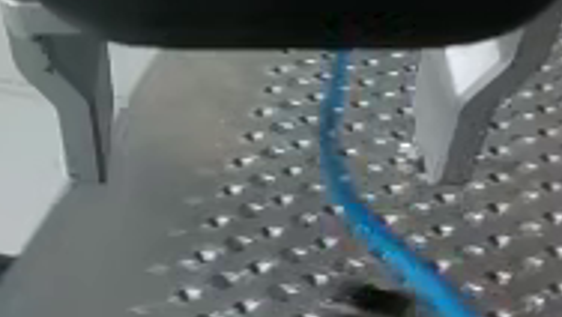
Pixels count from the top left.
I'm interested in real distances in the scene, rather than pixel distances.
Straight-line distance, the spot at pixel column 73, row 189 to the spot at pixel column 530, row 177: 18 cm.
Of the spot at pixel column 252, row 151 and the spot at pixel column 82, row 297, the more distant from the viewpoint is the spot at pixel column 252, row 151.
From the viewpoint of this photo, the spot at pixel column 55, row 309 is 29 cm away.
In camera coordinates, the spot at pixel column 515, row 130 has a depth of 41 cm.
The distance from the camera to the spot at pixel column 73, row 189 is 35 cm.
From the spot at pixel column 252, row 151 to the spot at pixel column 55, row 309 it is 12 cm.
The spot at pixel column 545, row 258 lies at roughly 34 cm from the camera.
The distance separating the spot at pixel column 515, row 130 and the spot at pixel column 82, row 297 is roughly 21 cm.
